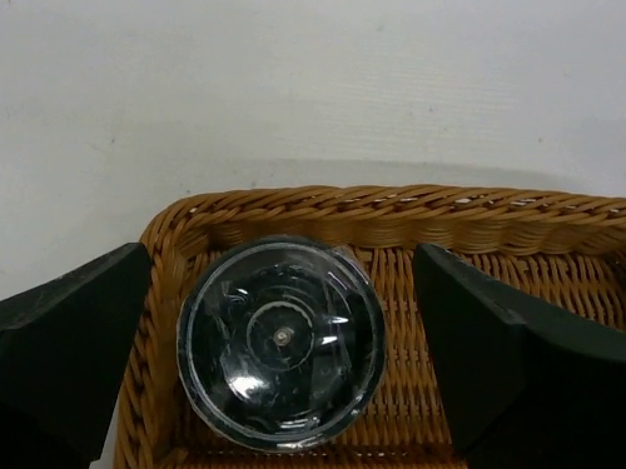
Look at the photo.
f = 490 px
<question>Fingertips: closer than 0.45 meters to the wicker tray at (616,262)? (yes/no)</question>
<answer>yes</answer>
